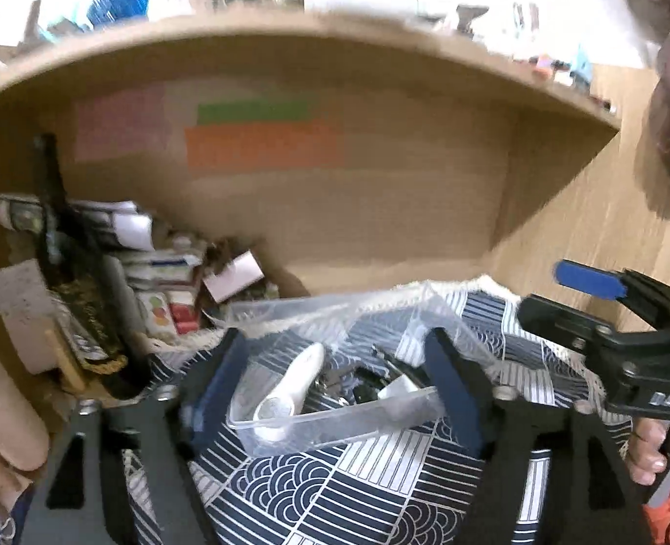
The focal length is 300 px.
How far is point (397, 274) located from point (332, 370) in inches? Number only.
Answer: 9.1
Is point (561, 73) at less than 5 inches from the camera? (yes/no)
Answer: No.
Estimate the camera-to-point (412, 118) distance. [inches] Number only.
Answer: 14.8
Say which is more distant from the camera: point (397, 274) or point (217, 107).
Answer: point (397, 274)
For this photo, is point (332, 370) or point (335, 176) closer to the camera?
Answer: point (332, 370)
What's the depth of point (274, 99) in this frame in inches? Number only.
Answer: 12.8
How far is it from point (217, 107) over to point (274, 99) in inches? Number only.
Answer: 2.9
